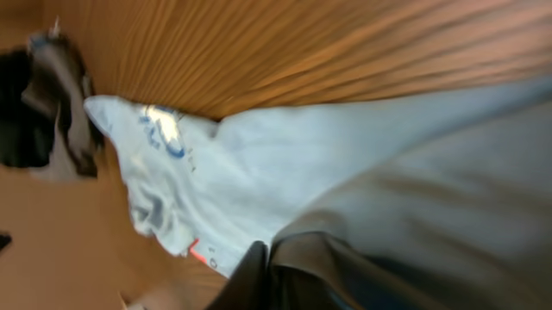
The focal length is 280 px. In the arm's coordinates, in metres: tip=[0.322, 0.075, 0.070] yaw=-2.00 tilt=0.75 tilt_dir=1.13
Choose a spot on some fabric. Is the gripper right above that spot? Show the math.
Fabric: pixel (225, 177)
Going straight down, the gripper lands at: (373, 177)
Offset right in the image ≈ -0.130 m
Offset up in the image ≈ -0.051 m
Image right, in the arm's axes = (cos(yaw), sin(yaw)) = (cos(-2.00), sin(-2.00)) = (-0.416, -0.909)
Image up, in the arm's axes = (-sin(yaw), cos(yaw)) = (0.909, -0.416)
Move = offset right × image right + offset up × image up = -0.130 × (-0.416, -0.909) + (-0.051) × (0.909, -0.416) = (0.008, 0.139) m
New position = tip + move = (0.322, 0.075) + (0.008, 0.139) = (0.330, 0.214) m
Length of the move = √(0.008² + 0.139²) = 0.139 m
Lined up (within 0.02 m)? 0.139 ≥ 0.02, so no
